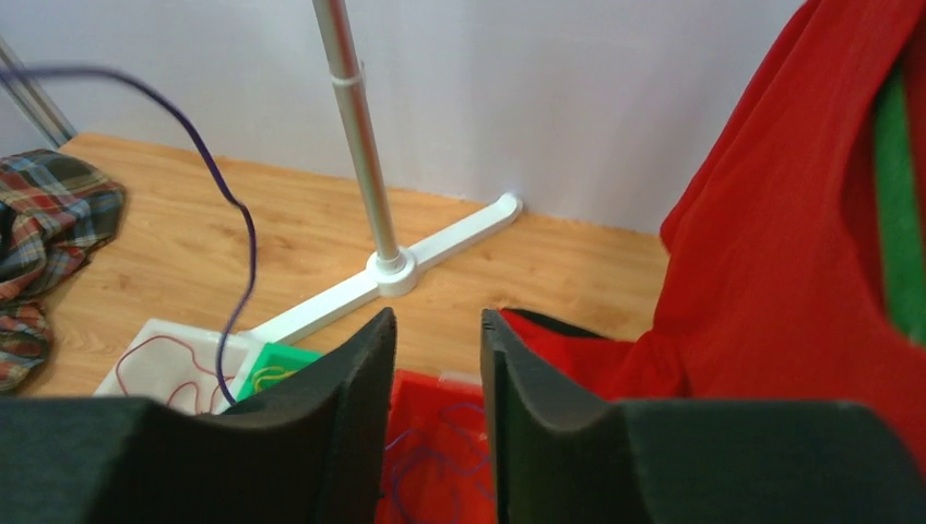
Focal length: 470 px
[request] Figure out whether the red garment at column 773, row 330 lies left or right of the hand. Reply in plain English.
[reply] The red garment at column 773, row 330 is positioned to the gripper's right.
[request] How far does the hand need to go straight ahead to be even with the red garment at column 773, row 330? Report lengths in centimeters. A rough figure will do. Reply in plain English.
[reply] Along the tool axis, the red garment at column 773, row 330 sits beyond the tool tip by 3 centimeters.
